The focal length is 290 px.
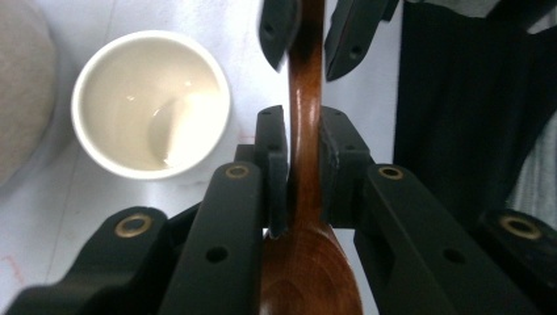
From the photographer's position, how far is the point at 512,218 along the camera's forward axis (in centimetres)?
5.9

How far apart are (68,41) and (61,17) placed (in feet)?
0.059

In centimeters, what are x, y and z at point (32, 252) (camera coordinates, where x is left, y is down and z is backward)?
(14.5, 5.7, -16.7)

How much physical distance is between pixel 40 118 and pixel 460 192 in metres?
0.315

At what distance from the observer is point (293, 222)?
0.279 ft

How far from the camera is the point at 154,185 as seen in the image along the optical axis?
0.583ft

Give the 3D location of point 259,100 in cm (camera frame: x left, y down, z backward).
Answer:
(1.2, -3.7, -18.8)

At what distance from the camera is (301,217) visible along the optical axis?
0.086m

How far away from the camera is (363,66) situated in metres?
0.196

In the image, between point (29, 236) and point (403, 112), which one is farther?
point (403, 112)

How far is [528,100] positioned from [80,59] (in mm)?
358

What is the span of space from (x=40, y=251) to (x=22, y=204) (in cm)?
3.1

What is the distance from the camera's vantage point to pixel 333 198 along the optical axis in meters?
0.079

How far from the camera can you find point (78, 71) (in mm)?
183

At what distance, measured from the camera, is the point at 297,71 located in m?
0.093

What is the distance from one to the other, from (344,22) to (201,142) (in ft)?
0.398

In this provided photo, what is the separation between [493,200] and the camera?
0.825ft

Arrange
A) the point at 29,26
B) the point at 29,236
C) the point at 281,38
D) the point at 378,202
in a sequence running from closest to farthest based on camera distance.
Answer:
the point at 378,202, the point at 281,38, the point at 29,26, the point at 29,236

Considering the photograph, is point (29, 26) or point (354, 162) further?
point (29, 26)

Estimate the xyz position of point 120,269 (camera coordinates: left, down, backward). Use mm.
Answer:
(27, 19, -48)

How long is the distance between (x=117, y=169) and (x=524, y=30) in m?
0.352

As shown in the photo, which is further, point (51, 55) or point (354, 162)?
point (51, 55)

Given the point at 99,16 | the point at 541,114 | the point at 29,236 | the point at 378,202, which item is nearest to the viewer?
the point at 378,202
